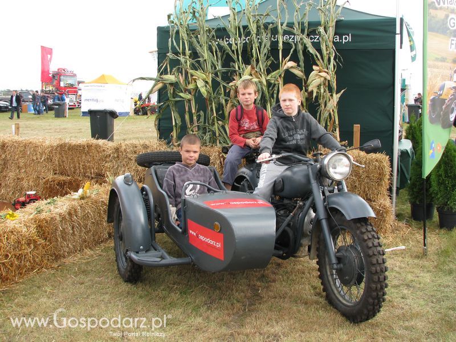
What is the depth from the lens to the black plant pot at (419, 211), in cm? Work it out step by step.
Edges: (410, 211), (433, 211)
Real size across the line of sight ≈ 29.6 cm
Size in pixels = 433 - 410 = 23 px
Focal length ≈ 450 px
Depth = focal length · real size / size in pixels = 450 · 29.6 / 23 = 579.1 cm
